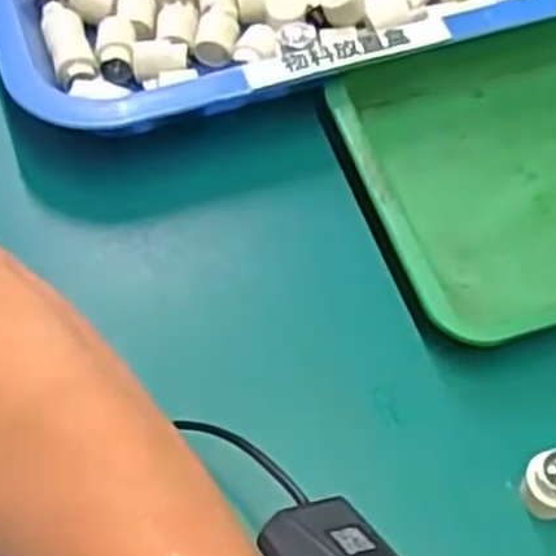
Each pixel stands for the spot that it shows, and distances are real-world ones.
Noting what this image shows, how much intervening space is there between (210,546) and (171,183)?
0.673 feet

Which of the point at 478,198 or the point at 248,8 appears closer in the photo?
the point at 478,198

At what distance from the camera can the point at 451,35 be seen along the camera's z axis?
0.43 m

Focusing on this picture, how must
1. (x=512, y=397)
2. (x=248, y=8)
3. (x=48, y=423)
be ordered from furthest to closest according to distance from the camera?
1. (x=248, y=8)
2. (x=512, y=397)
3. (x=48, y=423)

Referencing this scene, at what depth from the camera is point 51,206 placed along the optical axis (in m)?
0.43

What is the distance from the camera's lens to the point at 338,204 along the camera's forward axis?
1.365 feet

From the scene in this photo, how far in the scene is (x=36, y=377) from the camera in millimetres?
283

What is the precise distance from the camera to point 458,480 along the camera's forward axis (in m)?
0.34

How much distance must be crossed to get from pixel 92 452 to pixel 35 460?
0.057 ft

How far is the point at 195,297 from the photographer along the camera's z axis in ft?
1.29

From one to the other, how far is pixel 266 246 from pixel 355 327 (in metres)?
0.06

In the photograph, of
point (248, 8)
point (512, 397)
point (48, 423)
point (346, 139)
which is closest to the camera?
point (48, 423)

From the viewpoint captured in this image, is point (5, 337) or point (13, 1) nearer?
point (5, 337)

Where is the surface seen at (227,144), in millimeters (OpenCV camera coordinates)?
(-25, -66, 445)

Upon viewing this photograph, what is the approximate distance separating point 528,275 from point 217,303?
5.46 inches

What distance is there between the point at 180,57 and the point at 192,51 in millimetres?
13

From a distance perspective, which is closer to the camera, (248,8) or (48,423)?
(48,423)

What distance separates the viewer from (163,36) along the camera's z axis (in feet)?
1.50

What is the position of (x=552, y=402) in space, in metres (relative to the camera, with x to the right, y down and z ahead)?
(0.110, 0.050, 0.356)

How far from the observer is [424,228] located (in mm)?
406

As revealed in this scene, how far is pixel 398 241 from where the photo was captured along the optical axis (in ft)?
1.26

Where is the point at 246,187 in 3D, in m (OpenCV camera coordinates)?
(-0.015, -0.044, 0.432)
